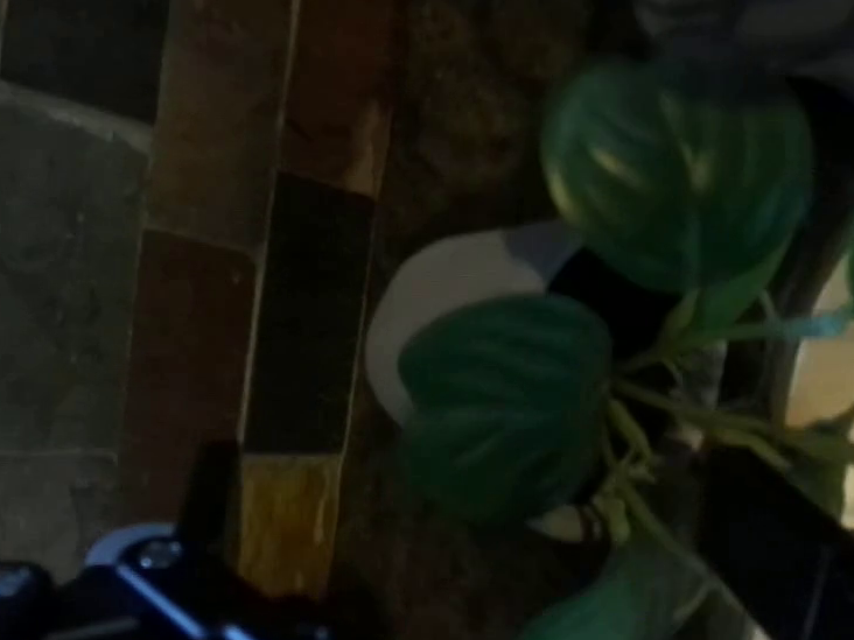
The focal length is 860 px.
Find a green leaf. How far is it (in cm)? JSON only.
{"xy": [504, 366], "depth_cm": 17.1}
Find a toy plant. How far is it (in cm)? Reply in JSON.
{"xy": [676, 139], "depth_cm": 15.8}
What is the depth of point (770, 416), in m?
0.229
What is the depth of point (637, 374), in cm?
19.0
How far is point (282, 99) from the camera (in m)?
0.287
